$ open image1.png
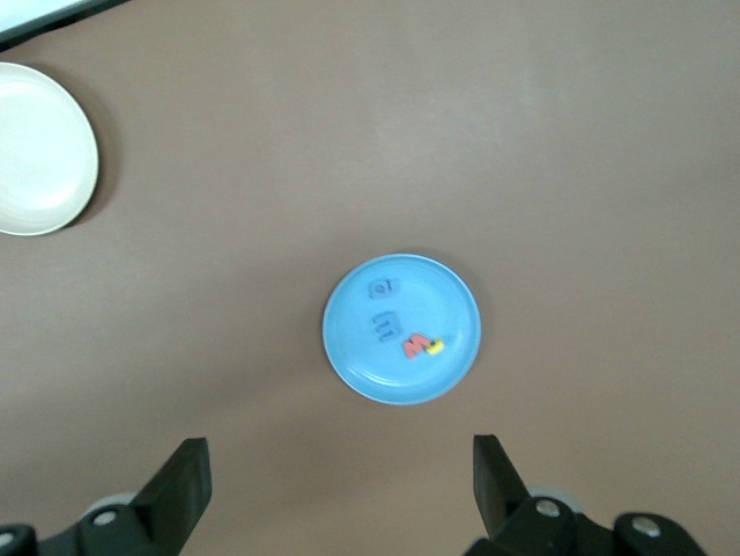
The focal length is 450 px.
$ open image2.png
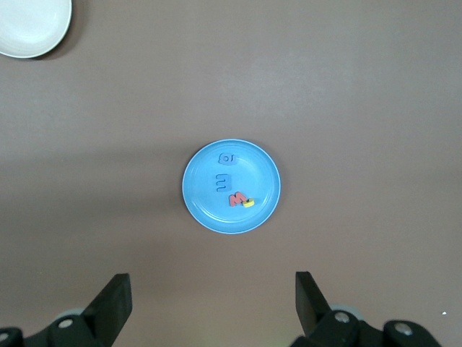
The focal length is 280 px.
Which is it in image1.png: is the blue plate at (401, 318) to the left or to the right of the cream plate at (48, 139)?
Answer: Right.
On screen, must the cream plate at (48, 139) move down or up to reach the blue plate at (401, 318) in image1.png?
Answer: Down.
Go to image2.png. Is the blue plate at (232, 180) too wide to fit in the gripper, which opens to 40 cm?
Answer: No.
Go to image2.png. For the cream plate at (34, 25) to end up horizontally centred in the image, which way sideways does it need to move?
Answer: Right.
